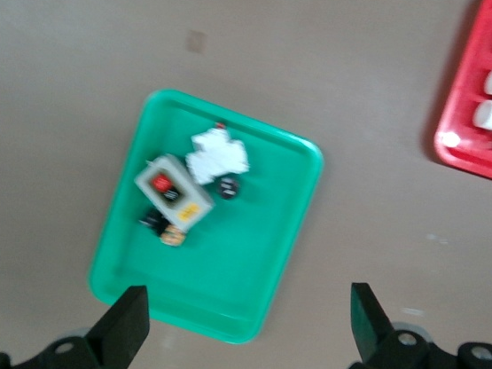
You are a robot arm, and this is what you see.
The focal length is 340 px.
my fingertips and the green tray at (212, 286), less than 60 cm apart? yes
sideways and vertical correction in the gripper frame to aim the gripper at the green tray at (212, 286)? 8.5 cm left, then 16.5 cm down
